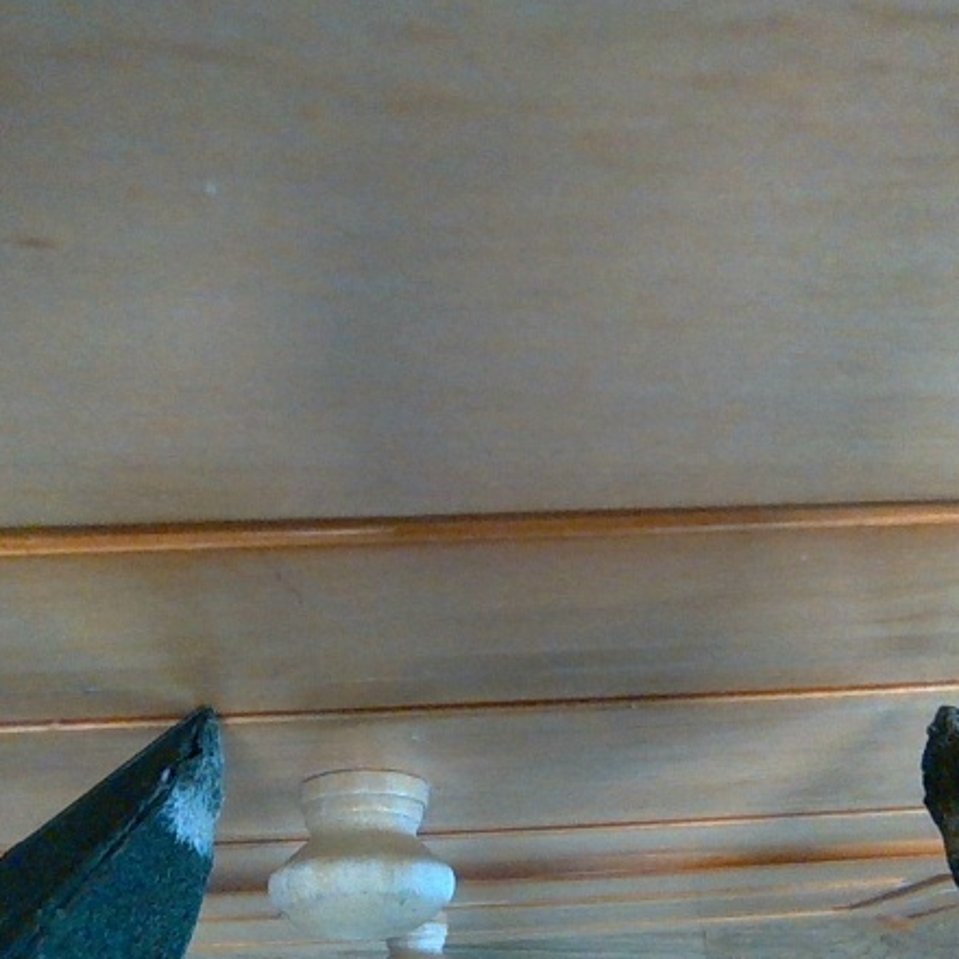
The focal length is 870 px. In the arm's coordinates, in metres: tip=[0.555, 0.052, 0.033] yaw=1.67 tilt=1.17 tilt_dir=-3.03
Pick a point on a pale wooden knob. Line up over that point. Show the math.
Pale wooden knob: at (360, 877)
Spot straight below the gripper: (550, 722)
Gap right in the picture ≈ -0.024 m
Gap up in the picture ≈ -0.012 m
Picture right, in the arm's axes = (cos(yaw), sin(yaw)) = (cos(1.67), sin(1.67)) = (-0.099, 0.995)
Picture up, in the arm's axes = (-sin(yaw), cos(yaw)) = (-0.995, -0.099)
Move = gap right × picture right + gap up × picture up = -0.024 × (-0.099, 0.995) + (-0.012) × (-0.995, -0.099) = (0.014, -0.023) m
Target = tip + move = (0.555, 0.052) + (0.014, -0.023) = (0.569, 0.029) m
Distance to move = √(0.014² + (-0.023)²) = 0.027 m
Lined up to begin with (within 0.02 m)? 0.027 ≥ 0.02, so no
